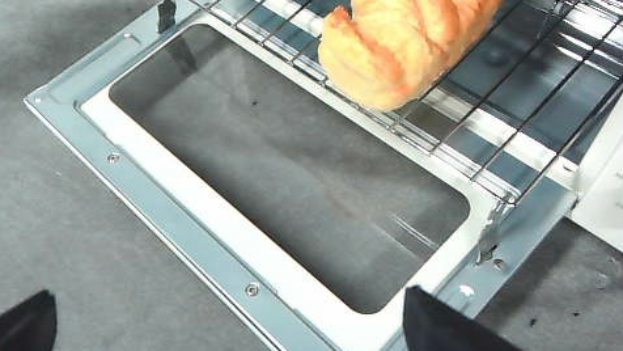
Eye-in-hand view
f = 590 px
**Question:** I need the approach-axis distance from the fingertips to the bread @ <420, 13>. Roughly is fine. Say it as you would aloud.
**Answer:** Eighteen centimetres

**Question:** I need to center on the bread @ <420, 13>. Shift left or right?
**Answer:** Right

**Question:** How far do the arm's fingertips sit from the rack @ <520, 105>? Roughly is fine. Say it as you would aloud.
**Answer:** Thirty centimetres

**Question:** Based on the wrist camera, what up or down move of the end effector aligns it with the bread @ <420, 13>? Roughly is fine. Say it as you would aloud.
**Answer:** Up four centimetres

